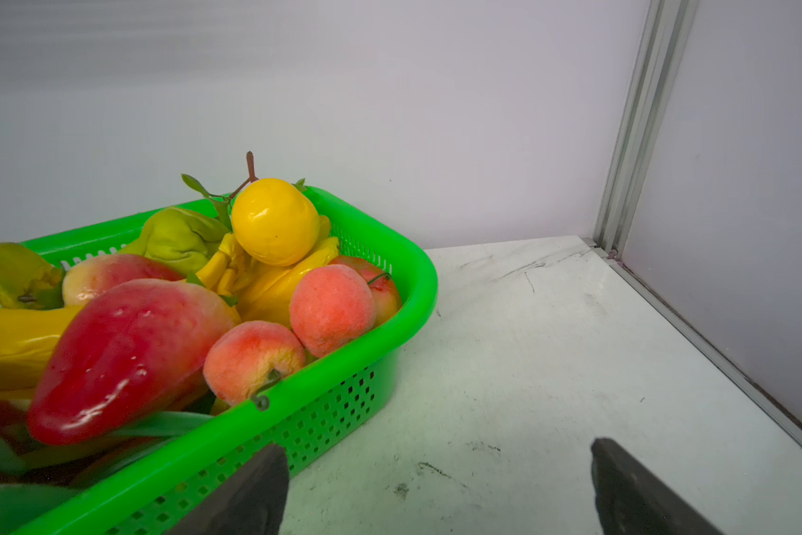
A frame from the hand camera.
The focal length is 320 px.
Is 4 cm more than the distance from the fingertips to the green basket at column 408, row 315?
no
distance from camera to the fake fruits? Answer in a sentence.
Judging by eye, the fake fruits are 13.2 cm from the camera.
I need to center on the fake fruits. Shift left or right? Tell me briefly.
Measured against the claw, the fake fruits lie left.
